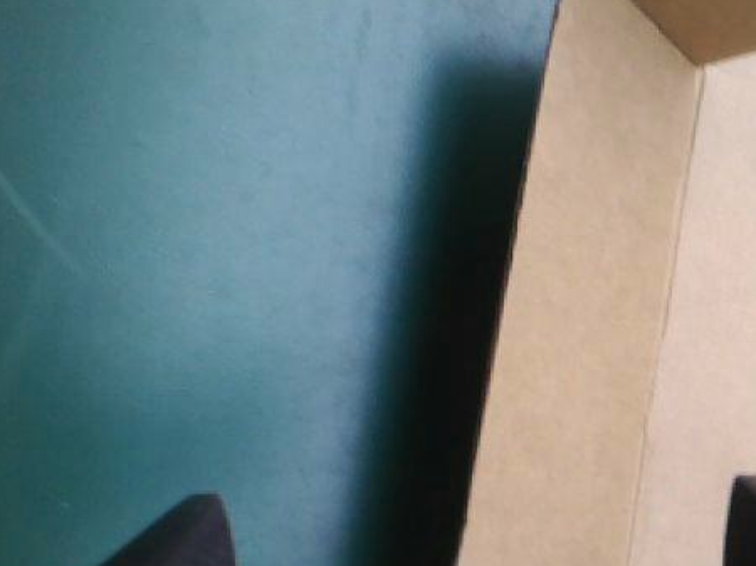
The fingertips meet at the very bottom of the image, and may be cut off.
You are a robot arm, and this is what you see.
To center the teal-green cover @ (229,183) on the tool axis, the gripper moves 7.1 centimetres left and 2.5 centimetres up.
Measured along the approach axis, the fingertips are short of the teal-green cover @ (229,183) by 14.5 centimetres.
